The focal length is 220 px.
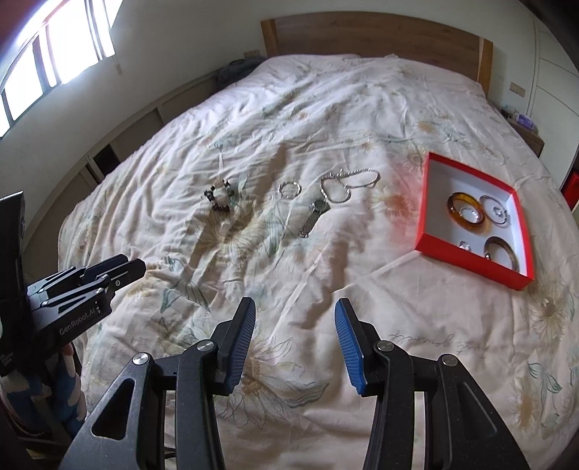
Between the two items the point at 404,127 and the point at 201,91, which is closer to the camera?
the point at 404,127

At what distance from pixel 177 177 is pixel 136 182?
0.512 feet

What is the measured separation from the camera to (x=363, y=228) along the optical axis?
1.009 feet

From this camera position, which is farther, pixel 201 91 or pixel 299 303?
pixel 201 91

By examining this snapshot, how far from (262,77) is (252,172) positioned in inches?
44.47

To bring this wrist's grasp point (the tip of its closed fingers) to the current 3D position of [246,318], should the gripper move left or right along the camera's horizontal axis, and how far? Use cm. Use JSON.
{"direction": "left", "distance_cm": 2.3}

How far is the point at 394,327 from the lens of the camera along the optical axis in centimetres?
22.1

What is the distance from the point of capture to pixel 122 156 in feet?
3.49

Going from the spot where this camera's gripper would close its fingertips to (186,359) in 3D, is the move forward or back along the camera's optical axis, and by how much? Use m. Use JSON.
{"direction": "back", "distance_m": 0.065}

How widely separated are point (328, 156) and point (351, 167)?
55 mm

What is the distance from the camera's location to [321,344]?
0.721 feet

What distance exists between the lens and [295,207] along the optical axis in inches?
13.88

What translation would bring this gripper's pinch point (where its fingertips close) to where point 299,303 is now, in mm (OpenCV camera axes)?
(4, 30, 125)

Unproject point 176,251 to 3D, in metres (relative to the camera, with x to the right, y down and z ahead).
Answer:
(-0.178, 0.007, 0.301)

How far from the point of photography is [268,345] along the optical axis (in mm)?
225

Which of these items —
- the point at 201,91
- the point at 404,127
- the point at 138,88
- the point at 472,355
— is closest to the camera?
the point at 472,355

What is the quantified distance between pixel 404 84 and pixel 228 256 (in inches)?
42.85

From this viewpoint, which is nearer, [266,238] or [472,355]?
[472,355]

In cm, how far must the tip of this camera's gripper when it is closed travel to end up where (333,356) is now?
12.1

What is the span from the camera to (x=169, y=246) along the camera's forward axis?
30.9 centimetres

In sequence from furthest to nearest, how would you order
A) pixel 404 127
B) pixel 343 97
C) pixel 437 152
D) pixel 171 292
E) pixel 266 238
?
pixel 343 97 → pixel 404 127 → pixel 437 152 → pixel 266 238 → pixel 171 292

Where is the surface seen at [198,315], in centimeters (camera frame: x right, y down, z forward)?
(-11.3, 8.0, 23.6)

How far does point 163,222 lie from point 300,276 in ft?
0.93

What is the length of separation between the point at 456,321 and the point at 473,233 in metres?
0.15

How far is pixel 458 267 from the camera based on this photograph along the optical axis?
0.802 feet

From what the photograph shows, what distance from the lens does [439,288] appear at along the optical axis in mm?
237

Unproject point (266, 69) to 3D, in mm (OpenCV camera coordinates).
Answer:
(-189, -1197, 1145)
